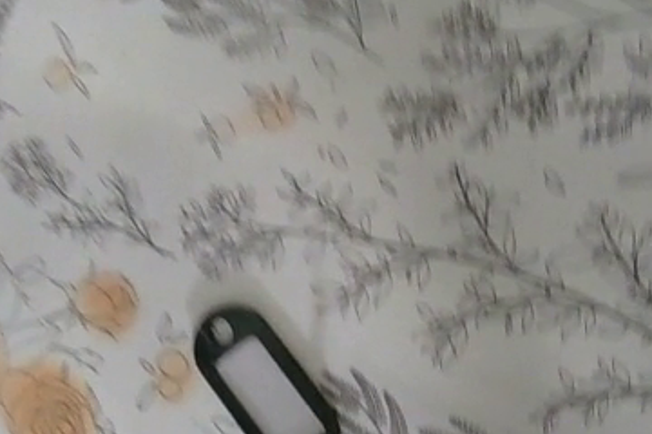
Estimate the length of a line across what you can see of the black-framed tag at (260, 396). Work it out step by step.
Physical size ~ 2.2 cm
Opposite edges: (233, 417), (301, 365)
Apparent size = sqrt((301 - 233)**2 + (417 - 365)**2) = 86 px
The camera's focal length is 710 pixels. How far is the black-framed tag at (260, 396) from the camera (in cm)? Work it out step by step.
Depth = focal length * physical size / apparent size = 710 * 2.2 / 86 = 18.2 cm
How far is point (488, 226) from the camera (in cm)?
16.5
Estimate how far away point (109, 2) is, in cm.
19.4
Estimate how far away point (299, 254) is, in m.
0.18
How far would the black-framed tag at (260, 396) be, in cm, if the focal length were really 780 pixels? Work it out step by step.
Depth = focal length * physical size / apparent size = 780 * 2.2 / 86 = 20.0 cm
